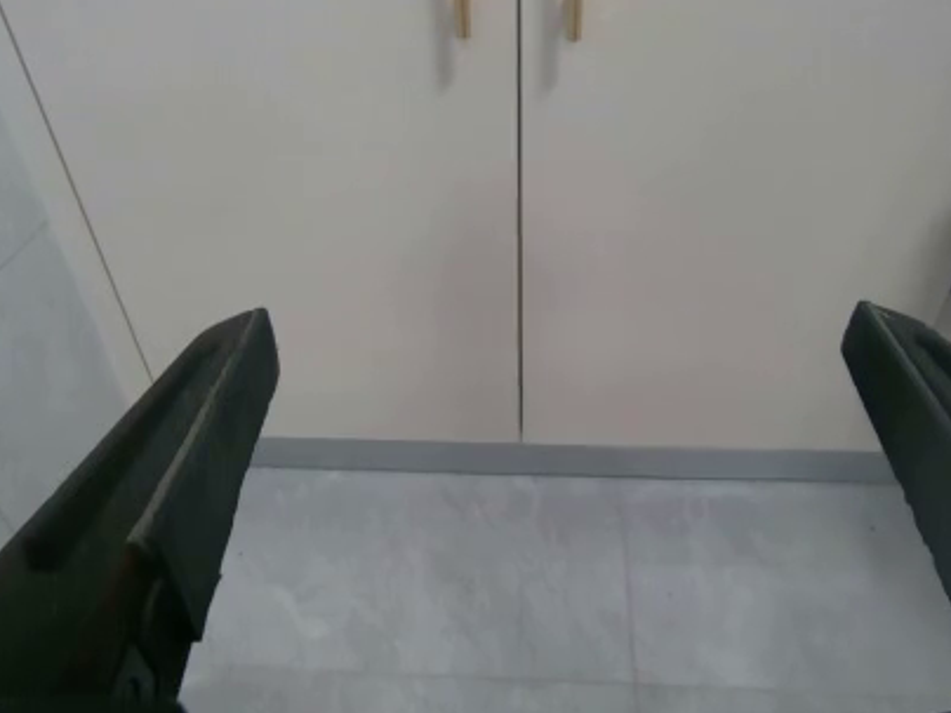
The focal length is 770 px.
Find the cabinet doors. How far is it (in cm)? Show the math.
Pixel: (347, 170)
Opposite edges: (78, 187), (516, 187)
Apparent span = 516 - 78 = 438 px
Physical span ~ 38.9 cm
Depth = focal length * physical span / apparent span = 770 * 38.9 / 438 = 68.4 cm
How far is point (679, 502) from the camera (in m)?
0.952
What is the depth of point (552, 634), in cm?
82.9
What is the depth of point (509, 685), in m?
0.788
